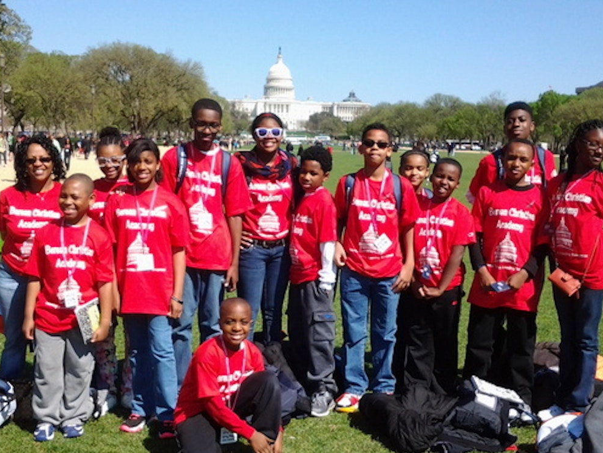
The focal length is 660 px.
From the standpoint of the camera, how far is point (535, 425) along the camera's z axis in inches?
175

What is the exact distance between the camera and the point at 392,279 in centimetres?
461

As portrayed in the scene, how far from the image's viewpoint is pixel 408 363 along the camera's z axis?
15.8 feet

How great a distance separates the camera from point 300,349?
4.86 meters

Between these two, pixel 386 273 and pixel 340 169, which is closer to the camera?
pixel 386 273

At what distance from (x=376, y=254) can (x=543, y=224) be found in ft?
3.75

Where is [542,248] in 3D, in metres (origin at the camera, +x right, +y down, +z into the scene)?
(1.65, 0.15, 4.51)

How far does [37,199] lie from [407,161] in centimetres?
259

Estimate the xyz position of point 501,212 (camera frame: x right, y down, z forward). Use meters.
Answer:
(1.37, -0.10, 4.52)

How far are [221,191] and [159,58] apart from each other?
182 feet

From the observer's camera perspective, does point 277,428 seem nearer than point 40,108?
Yes

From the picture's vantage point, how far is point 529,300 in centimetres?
448

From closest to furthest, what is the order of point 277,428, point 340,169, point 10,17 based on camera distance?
1. point 277,428
2. point 340,169
3. point 10,17

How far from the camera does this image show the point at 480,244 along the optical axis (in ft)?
15.4

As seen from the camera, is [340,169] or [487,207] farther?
[340,169]

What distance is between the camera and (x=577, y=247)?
14.1 ft

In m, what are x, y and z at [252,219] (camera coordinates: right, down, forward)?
(-0.35, -0.05, 4.76)

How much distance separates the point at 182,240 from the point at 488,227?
2.09 m

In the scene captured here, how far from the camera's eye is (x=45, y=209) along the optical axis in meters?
4.41

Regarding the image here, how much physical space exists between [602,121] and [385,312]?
200 cm

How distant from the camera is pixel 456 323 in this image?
15.7 ft

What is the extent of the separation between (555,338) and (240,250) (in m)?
3.42

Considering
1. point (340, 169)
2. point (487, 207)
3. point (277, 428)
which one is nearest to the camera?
point (277, 428)
